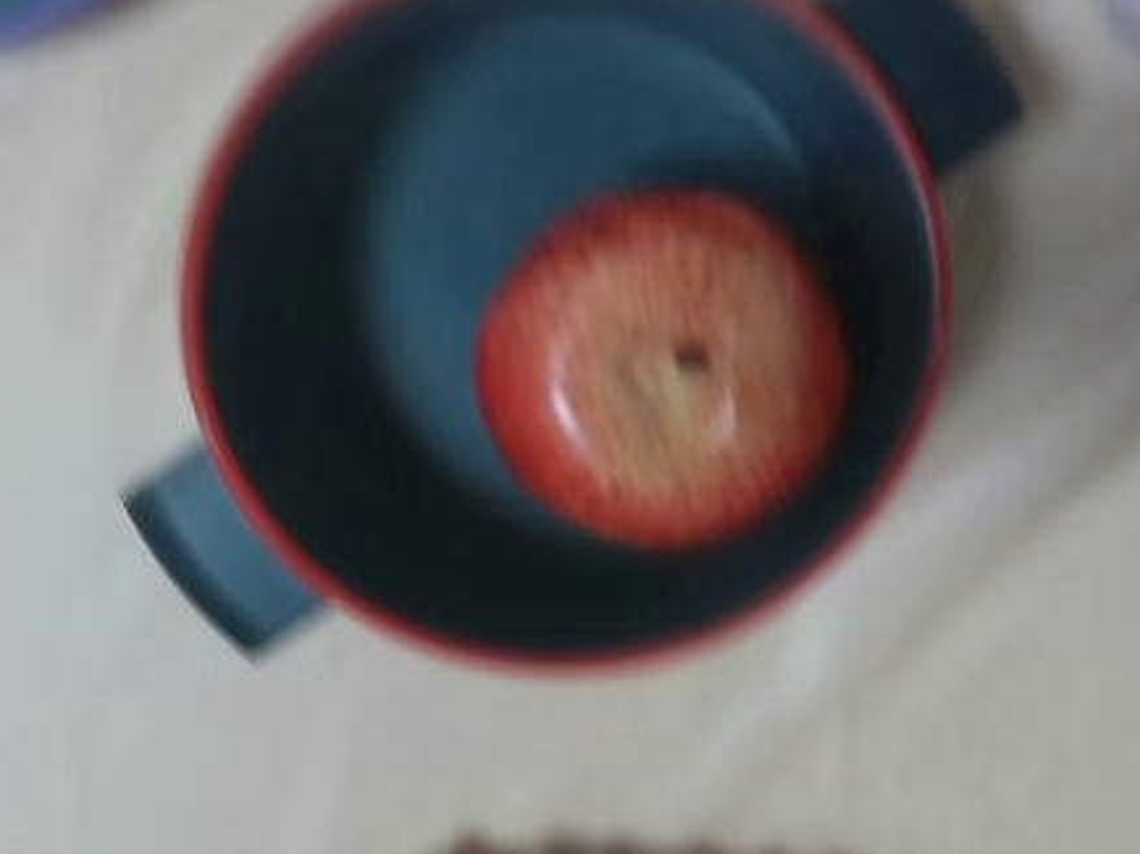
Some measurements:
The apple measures 7.1 cm across.
